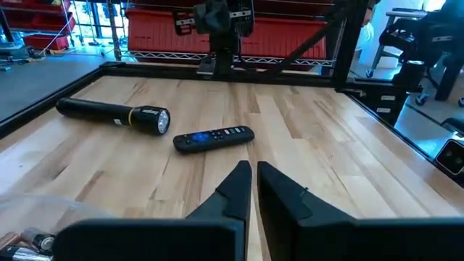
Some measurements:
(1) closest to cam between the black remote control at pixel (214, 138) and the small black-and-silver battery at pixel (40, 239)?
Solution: The small black-and-silver battery.
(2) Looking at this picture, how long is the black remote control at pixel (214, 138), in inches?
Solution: 5.1 inches.
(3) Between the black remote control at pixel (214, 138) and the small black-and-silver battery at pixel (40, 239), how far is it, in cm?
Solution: 23.2 centimeters.
